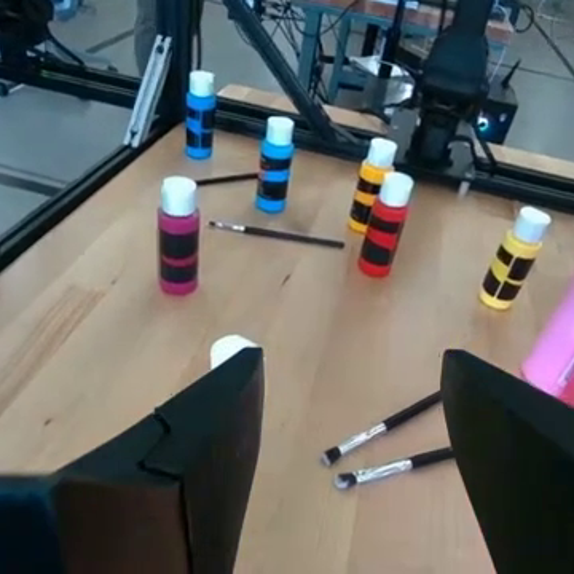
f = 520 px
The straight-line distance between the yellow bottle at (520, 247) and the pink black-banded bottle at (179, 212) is 29.4 centimetres.
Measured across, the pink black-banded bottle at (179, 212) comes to 3.1 centimetres.
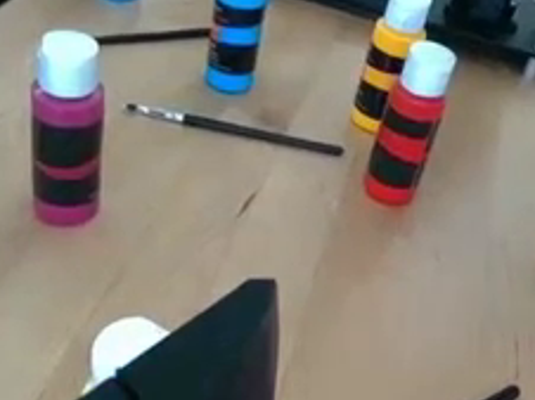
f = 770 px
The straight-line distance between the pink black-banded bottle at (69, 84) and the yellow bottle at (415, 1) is 22.6 centimetres.
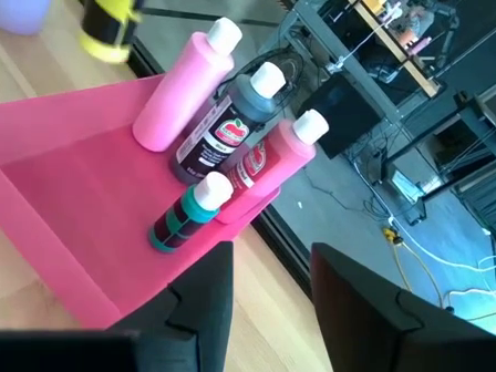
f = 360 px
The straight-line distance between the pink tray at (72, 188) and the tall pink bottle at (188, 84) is 14.8 centimetres.
